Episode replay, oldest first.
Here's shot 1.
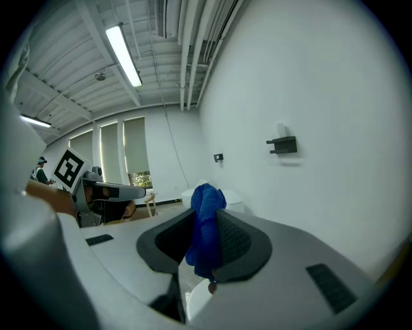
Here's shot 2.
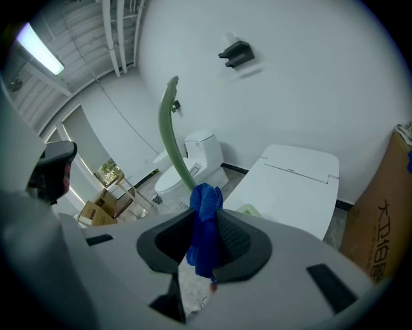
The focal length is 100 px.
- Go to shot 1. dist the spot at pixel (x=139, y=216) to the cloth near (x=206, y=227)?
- 1474 millimetres
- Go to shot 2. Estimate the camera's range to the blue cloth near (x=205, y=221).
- 96 millimetres
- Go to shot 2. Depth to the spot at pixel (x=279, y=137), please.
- 551 millimetres
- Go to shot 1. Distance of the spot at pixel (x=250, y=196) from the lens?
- 978 millimetres
